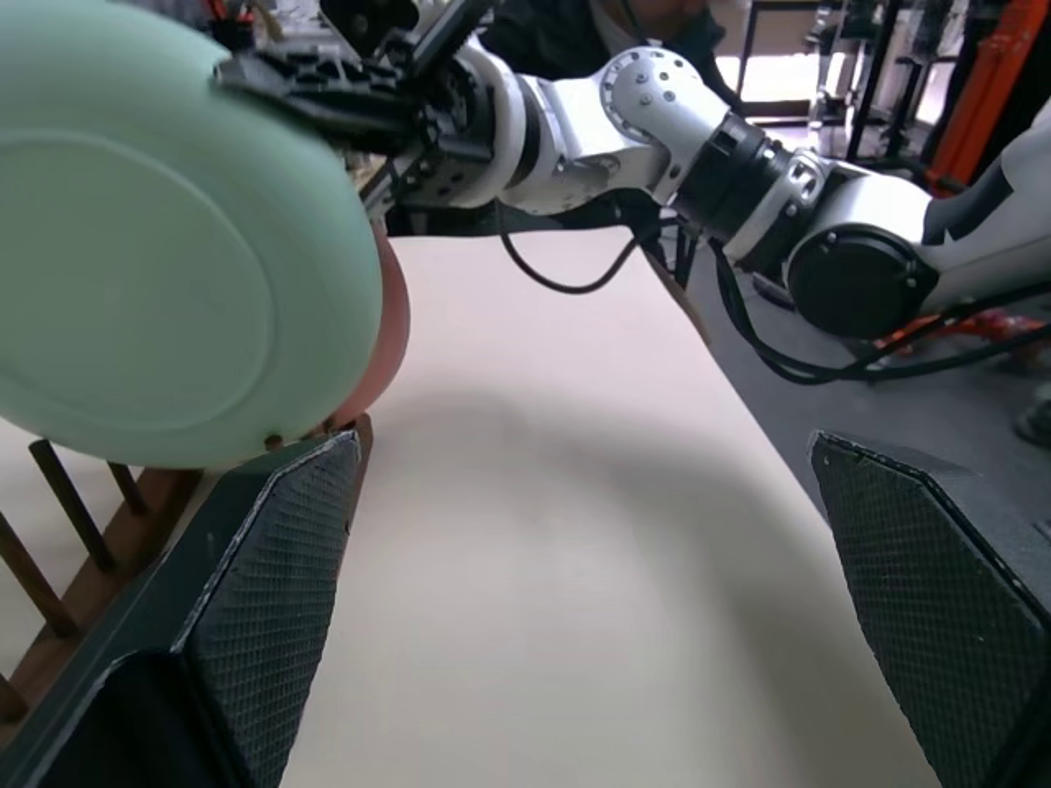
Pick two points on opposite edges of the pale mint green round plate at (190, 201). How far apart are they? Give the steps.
True span ≈ 16.5 cm
Endpoints: (190, 32), (190, 465)
Span in the image = 465 - 32 = 433 px
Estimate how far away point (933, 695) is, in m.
0.071
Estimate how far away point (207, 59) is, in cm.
20.3
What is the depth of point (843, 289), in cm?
30.6
